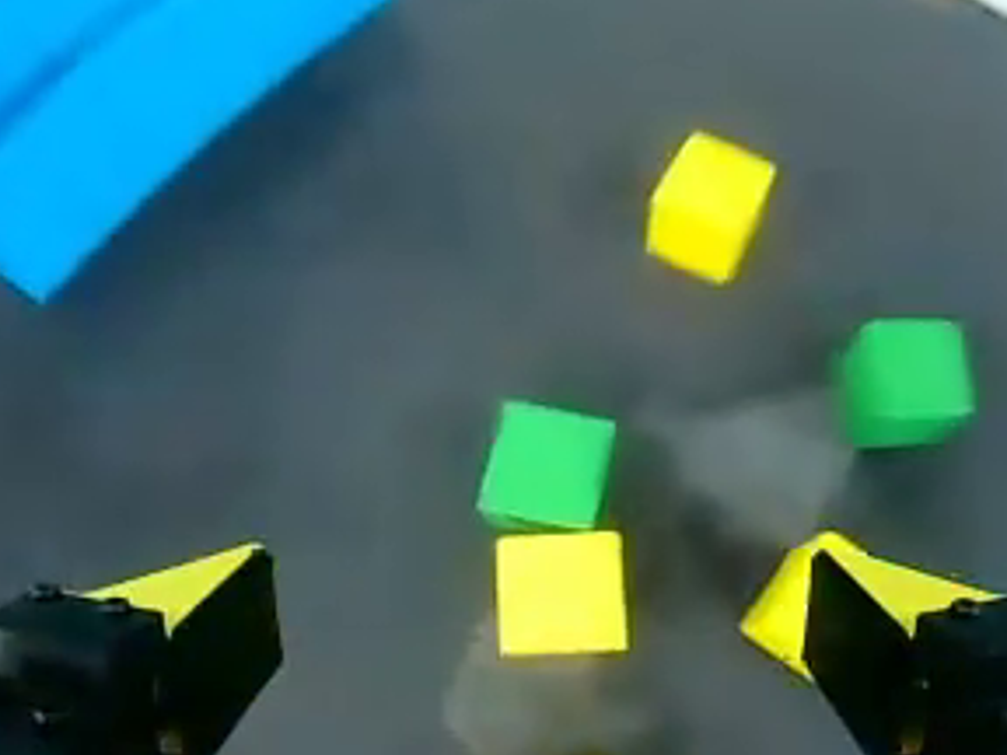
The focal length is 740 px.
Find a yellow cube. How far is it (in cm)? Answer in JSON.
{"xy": [564, 592], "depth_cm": 16.7}
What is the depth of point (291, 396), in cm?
22.7
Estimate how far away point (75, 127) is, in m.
0.217
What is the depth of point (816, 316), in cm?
23.0
